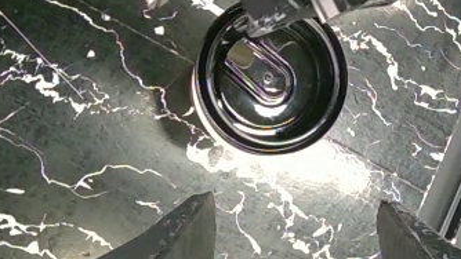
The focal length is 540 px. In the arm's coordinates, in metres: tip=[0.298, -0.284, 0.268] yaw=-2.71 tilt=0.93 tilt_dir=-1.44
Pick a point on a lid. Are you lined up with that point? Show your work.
Lid: at (269, 92)
Where the gripper would land, going straight down: (171, 170)
Offset right in the image: about 0.041 m
Offset up in the image: about 0.049 m
Image right, in the arm's axes = (cos(yaw), sin(yaw)) = (cos(-2.71), sin(-2.71)) = (-0.908, -0.418)
Image up, in the arm's axes = (-sin(yaw), cos(yaw)) = (0.418, -0.908)
Move = offset right * image right + offset up * image up = 0.041 * (-0.908, -0.418) + 0.049 * (0.418, -0.908) = (-0.017, -0.062) m
Target = tip + move = (0.298, -0.284) + (-0.017, -0.062) = (0.281, -0.346) m
Distance to move = sqrt((-0.017)^2 + (-0.062)^2) = 0.064 m
Lined up (within 0.02 m)? 0.064 >= 0.02, so no
